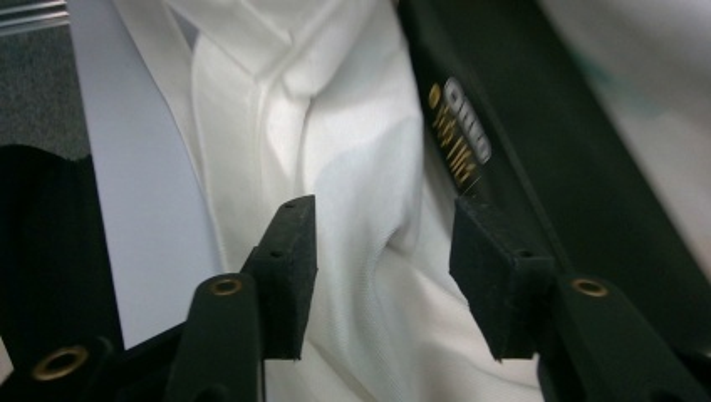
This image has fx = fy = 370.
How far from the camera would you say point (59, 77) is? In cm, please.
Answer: 89.2 cm.
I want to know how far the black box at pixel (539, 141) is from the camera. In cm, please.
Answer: 13.2 cm.
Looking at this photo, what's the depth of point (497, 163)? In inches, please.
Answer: 5.5 in.
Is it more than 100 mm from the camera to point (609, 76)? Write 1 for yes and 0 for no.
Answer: 1
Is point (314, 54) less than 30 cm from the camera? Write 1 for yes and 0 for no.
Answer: 1
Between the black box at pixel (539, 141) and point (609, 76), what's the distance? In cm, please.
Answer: 9.4 cm.
